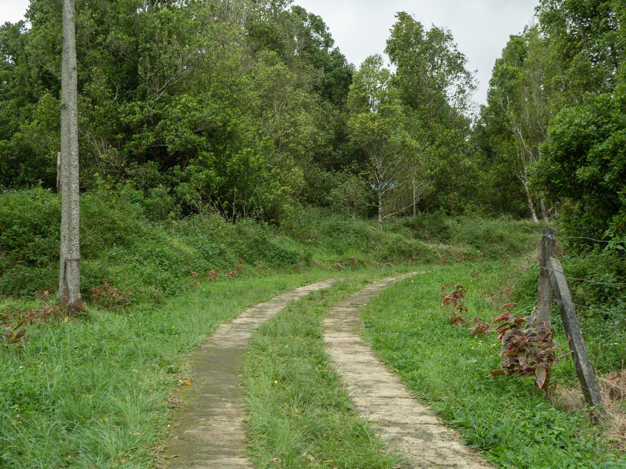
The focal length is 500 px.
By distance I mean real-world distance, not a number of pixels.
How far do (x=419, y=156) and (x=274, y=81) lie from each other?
8.77 m

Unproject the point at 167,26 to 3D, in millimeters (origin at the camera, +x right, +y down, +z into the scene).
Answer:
(-5178, -7404, 17804)

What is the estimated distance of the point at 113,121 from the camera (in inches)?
706

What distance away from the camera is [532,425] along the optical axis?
14.0 ft

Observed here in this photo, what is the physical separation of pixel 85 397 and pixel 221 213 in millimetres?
16436

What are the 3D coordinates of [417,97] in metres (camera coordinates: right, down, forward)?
(6.85, -9.00, 32.60)

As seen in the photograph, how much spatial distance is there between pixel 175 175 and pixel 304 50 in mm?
19832

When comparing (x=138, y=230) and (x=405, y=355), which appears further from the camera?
(x=138, y=230)

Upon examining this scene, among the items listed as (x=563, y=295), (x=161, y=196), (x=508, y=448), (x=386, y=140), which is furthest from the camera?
(x=386, y=140)

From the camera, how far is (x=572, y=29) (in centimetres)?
1342

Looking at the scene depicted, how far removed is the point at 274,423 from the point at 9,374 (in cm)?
261

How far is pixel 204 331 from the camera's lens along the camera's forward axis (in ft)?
26.0

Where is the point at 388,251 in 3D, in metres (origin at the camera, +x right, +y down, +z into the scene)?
(3.59, 0.81, 23.77)

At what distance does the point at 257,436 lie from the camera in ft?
13.6

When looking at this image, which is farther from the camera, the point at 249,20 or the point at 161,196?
the point at 249,20

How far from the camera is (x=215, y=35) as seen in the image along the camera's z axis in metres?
20.6

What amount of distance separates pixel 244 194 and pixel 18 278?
11111mm

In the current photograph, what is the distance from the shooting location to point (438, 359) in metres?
6.25

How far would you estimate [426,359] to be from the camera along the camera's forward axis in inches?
249

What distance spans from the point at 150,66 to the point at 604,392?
17.7 meters

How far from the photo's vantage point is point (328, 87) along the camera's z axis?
3583 cm

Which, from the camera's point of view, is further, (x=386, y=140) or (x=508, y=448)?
(x=386, y=140)

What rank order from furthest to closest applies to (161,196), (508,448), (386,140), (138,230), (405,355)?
(386,140) → (161,196) → (138,230) → (405,355) → (508,448)
